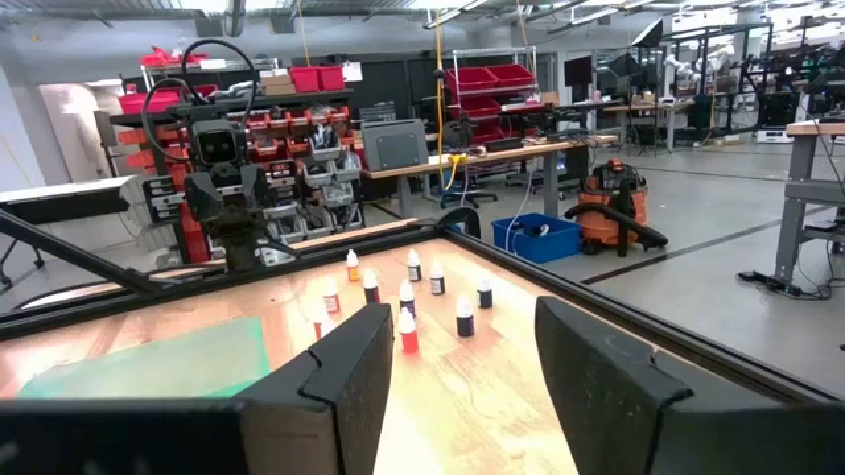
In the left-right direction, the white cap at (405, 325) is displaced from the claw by 3.1 centimetres to the left.
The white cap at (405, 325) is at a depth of 45.1 centimetres.
